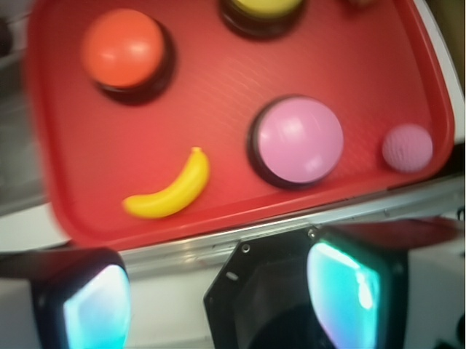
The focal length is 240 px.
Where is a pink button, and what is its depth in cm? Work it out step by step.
Location: (298, 140)
Edges: (269, 109), (331, 170)
Size in the image = √((331 − 269)² + (170 − 109)²) = 87 px
Actual size ≈ 7.4 cm
Depth = focal length × actual size ÷ size in the image = 240 × 7.4 ÷ 87 = 20.4 cm
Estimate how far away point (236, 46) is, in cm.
23.2
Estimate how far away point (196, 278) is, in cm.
23.8
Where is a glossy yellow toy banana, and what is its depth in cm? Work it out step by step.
Location: (170, 190)
Edges: (137, 217), (208, 163)
Size in the image = √((208 − 137)² + (217 − 163)²) = 89 px
Actual size ≈ 8.3 cm
Depth = focal length × actual size ÷ size in the image = 240 × 8.3 ÷ 89 = 22.4 cm
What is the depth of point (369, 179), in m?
0.222
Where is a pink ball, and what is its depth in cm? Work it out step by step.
Location: (408, 146)
Edges: (381, 148), (432, 148)
Size in the image = 432 − 381 = 51 px
Actual size ≈ 4.3 cm
Depth = focal length × actual size ÷ size in the image = 240 × 4.3 ÷ 51 = 20.2 cm
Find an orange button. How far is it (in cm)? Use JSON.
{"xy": [123, 50], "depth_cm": 19.9}
